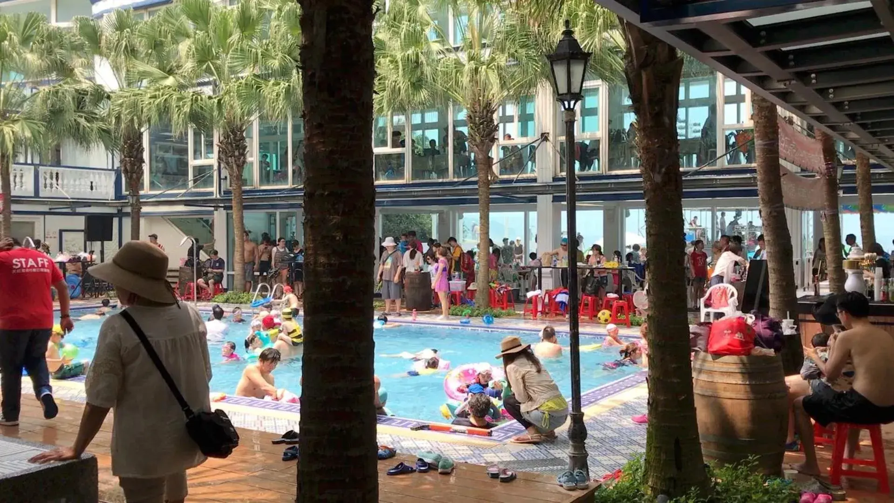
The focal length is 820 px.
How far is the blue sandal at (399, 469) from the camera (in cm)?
489.5
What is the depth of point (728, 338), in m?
5.434
